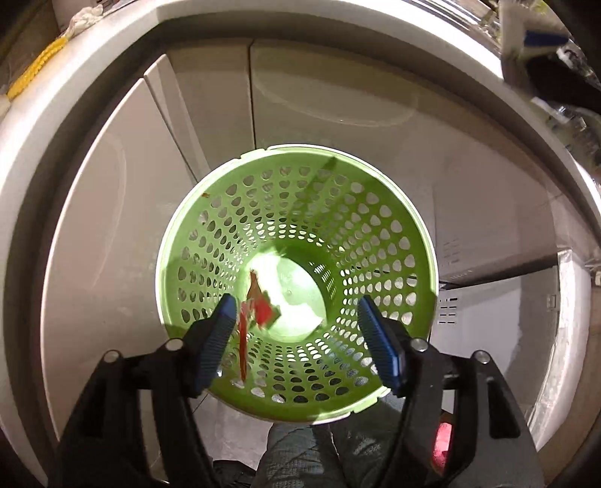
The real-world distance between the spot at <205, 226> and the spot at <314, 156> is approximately 13.7 cm.
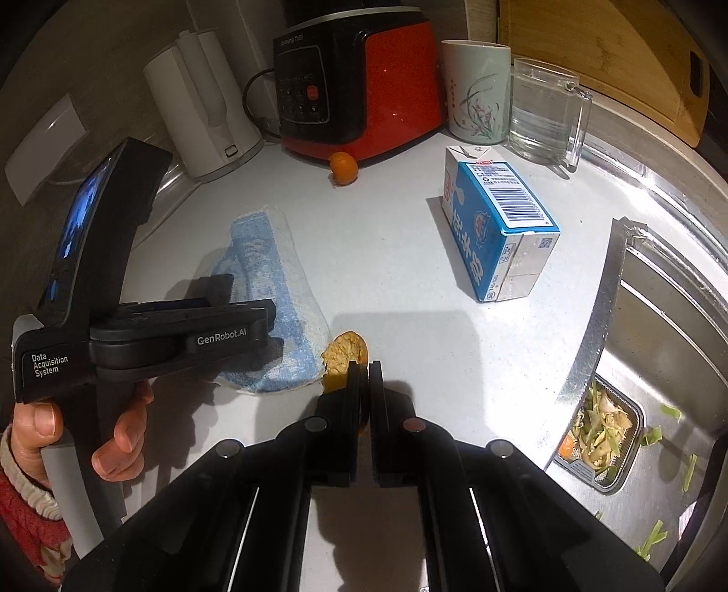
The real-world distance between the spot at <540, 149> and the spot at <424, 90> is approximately 16.0 cm.
